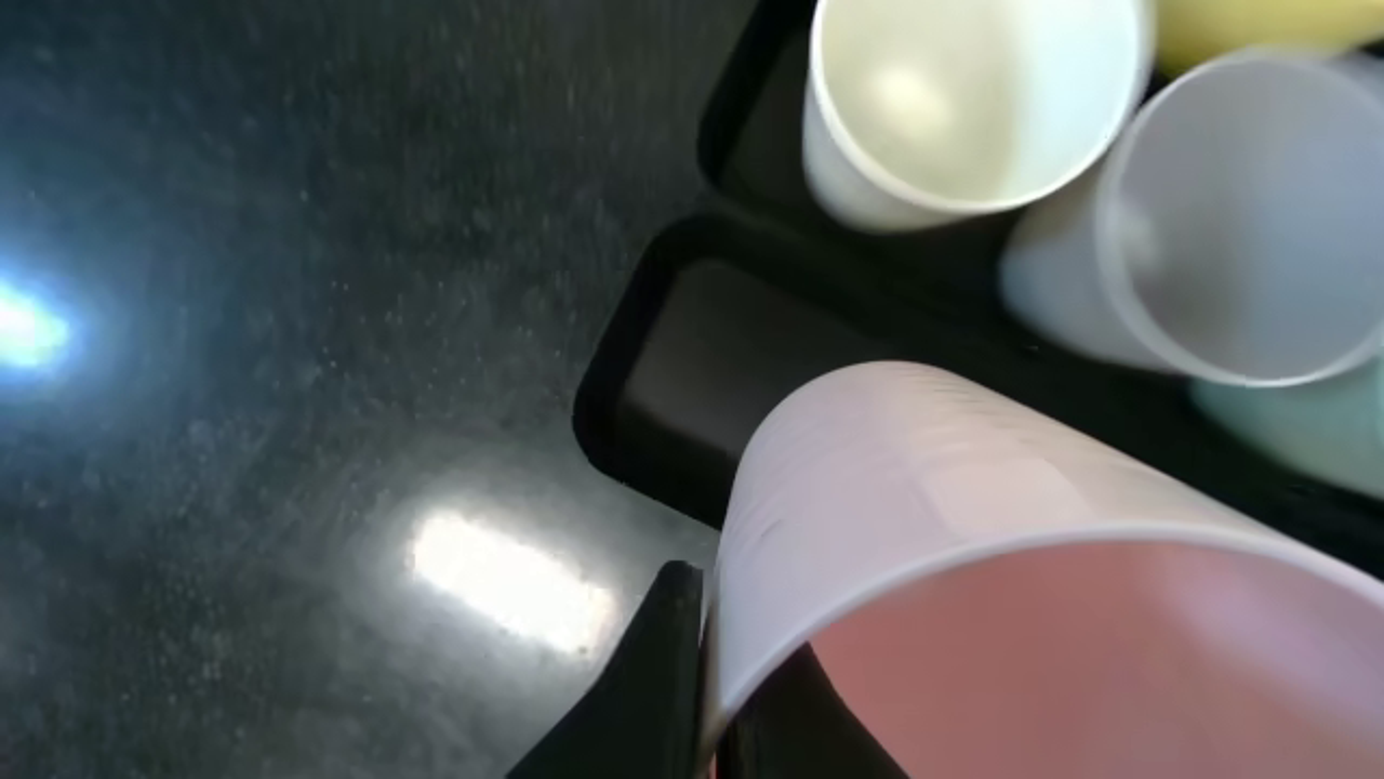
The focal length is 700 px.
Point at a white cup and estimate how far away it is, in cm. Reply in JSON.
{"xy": [1194, 267], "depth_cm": 17.9}
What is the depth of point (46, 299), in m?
0.250
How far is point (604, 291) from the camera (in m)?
0.250
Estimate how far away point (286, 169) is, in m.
0.250
